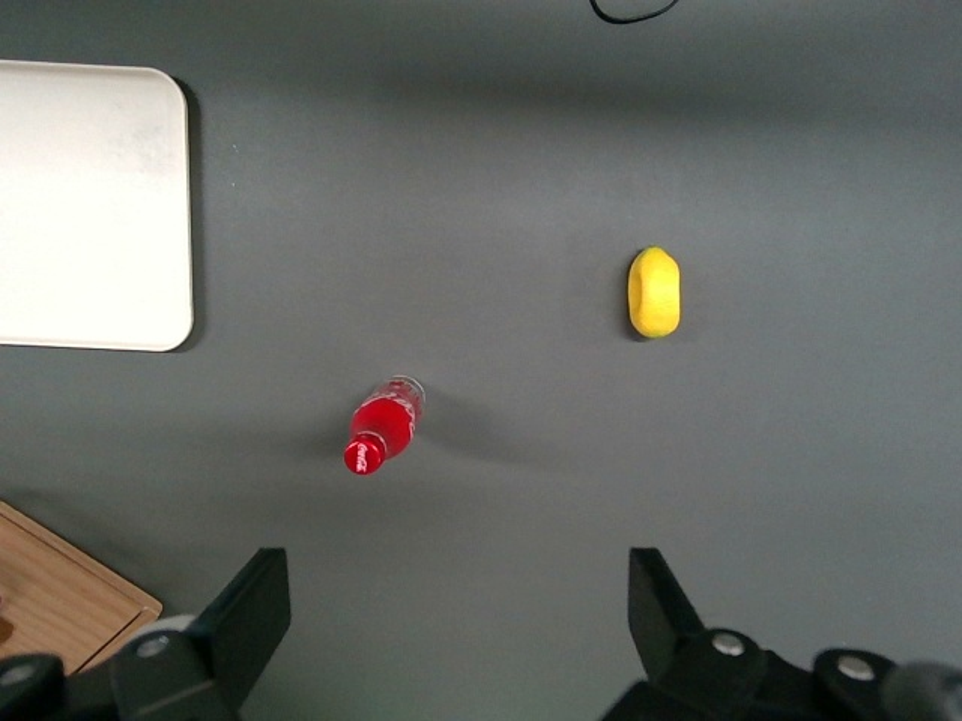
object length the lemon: 8.6 centimetres.
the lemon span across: 5.3 centimetres.
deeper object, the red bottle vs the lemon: The lemon.
